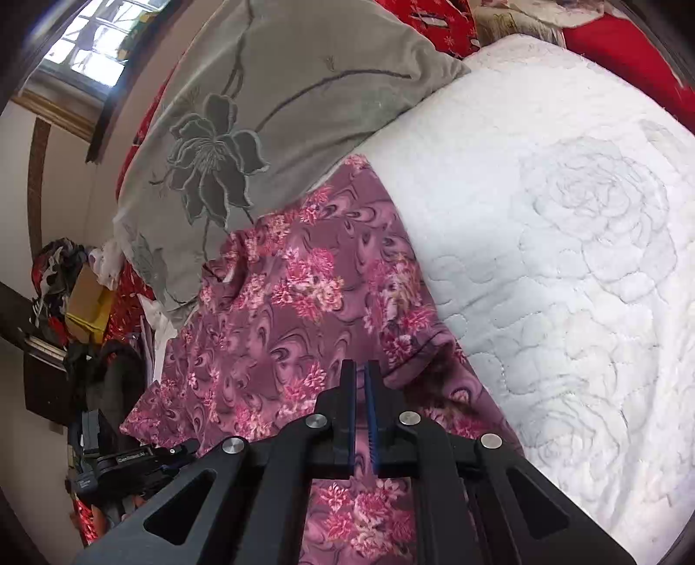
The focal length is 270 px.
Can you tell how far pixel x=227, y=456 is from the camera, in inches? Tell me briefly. The range from the camera to pixel x=227, y=456 is 2.4 inches.
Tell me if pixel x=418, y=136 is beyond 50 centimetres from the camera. No
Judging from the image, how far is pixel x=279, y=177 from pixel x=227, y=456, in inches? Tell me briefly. Pixel x=279, y=177 and pixel x=227, y=456 are 11.3 inches apart.
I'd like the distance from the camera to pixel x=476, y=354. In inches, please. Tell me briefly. Looking through the camera, pixel x=476, y=354 is about 4.9 inches away.
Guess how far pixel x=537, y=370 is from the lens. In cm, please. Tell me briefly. From the lens, pixel x=537, y=370 is about 10.1 centimetres away.
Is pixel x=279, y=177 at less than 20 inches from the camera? Yes
